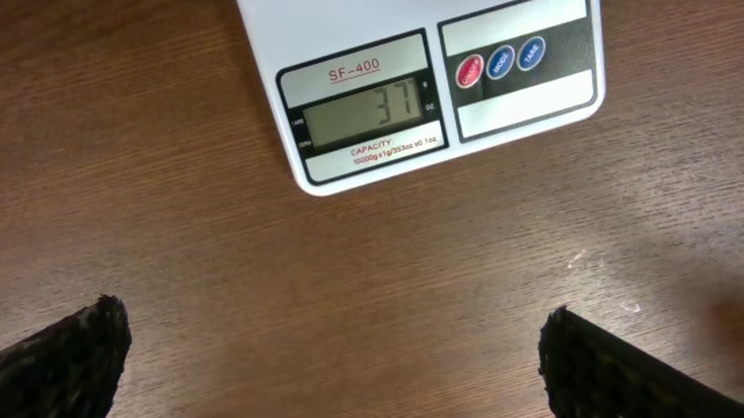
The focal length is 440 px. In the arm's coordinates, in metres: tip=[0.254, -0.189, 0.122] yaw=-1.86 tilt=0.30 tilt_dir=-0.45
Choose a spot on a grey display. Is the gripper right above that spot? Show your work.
Grey display: pixel (383, 106)
Where the gripper would land: (328, 200)
Error right in the image: about 0.024 m
Error up in the image: about 0.048 m
Image right, in the arm's axes = (cos(yaw), sin(yaw)) = (cos(-1.86), sin(-1.86)) = (-0.285, -0.958)
Image up, in the arm's axes = (-sin(yaw), cos(yaw)) = (0.958, -0.285)
Move = error right * image right + error up * image up = 0.024 * (-0.285, -0.958) + 0.048 * (0.958, -0.285) = (0.039, -0.037) m
Goal = tip + move = (0.254, -0.189) + (0.039, -0.037) = (0.293, -0.226) m
Length of the move = sqrt(0.039^2 + (-0.037)^2) = 0.054 m
Lined up (within 0.02 m)? 0.054 >= 0.02, so no
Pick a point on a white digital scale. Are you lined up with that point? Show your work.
White digital scale: pixel (425, 29)
Where the gripper would land: (328, 200)
Error right in the image: about 0.041 m
Error up in the image: about 0.081 m
Image right, in the arm's axes = (cos(yaw), sin(yaw)) = (cos(-1.86), sin(-1.86)) = (-0.285, -0.958)
Image up, in the arm's axes = (-sin(yaw), cos(yaw)) = (0.958, -0.285)
Move = error right * image right + error up * image up = 0.041 * (-0.285, -0.958) + 0.081 * (0.958, -0.285) = (0.066, -0.062) m
Goal = tip + move = (0.254, -0.189) + (0.066, -0.062) = (0.320, -0.251) m
Length of the move = sqrt(0.066^2 + (-0.062)^2) = 0.091 m
Lined up (within 0.02 m)? 0.091 >= 0.02, so no
